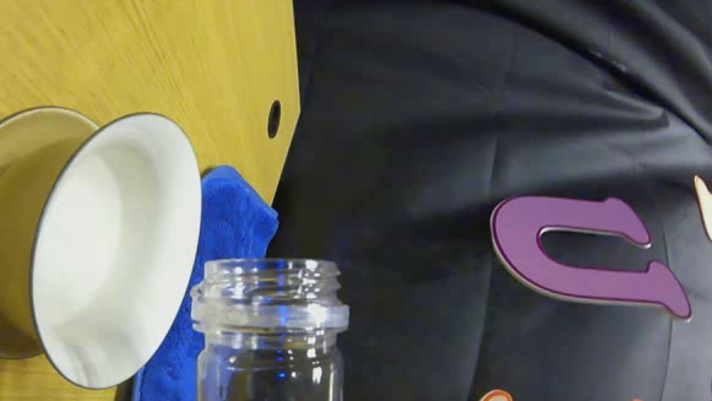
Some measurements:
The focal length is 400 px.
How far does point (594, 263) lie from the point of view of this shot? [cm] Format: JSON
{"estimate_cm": 48.1}
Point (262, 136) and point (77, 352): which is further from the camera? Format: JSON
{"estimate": "point (262, 136)"}
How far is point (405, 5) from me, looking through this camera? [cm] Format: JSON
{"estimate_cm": 57.9}
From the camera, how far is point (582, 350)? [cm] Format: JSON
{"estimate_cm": 41.5}
